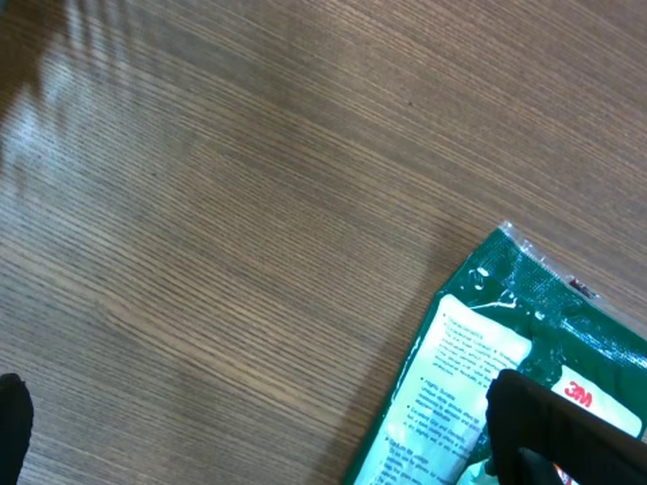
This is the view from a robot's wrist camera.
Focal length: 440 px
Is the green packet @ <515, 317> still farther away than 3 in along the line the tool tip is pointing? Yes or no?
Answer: yes
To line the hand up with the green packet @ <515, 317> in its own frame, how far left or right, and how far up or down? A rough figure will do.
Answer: 13 cm to the right; 6 cm down
